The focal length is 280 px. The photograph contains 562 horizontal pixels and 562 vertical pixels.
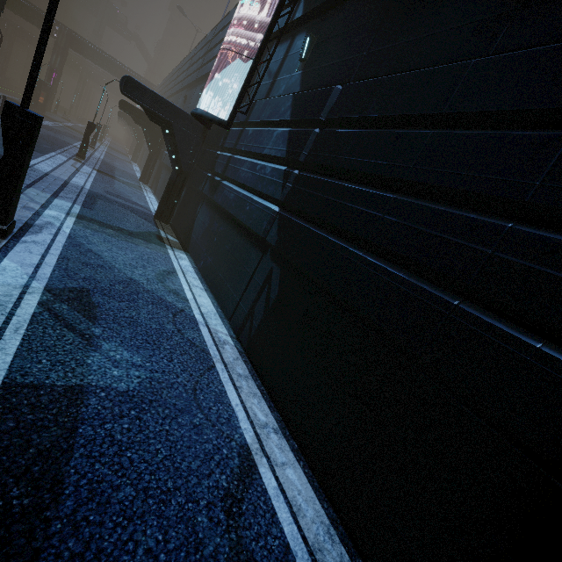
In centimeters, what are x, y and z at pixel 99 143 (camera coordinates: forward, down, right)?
(3766, -1842, -2430)

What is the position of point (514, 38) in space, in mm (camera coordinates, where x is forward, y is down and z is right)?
(3504, -3028, 2907)

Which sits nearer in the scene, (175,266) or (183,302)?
(183,302)

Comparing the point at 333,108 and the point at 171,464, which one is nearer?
the point at 171,464

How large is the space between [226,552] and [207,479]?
28.0 inches

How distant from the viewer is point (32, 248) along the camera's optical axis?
5867 mm

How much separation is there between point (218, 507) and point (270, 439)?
1337 mm

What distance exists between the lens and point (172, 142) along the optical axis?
41.3 feet

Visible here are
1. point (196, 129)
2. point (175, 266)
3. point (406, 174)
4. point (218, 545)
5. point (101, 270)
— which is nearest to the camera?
point (218, 545)

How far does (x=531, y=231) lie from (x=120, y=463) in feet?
15.4

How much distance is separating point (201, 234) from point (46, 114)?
45420 millimetres

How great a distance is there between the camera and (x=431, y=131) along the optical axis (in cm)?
383

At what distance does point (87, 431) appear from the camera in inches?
120

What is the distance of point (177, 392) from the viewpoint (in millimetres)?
4176

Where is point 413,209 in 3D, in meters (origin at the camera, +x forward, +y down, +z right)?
(3.70, -0.94, 1.74)

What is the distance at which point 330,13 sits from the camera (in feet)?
24.2

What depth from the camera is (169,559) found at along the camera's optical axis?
2.41m

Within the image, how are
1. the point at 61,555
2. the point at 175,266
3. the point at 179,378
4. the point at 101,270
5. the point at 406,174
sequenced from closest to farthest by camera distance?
the point at 61,555 < the point at 406,174 < the point at 179,378 < the point at 101,270 < the point at 175,266

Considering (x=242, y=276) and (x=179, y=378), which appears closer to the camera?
(x=179, y=378)

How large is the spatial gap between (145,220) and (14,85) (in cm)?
9964

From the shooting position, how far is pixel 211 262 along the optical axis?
29.5 feet

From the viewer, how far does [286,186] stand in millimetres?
6340

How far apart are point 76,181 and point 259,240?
11172 mm
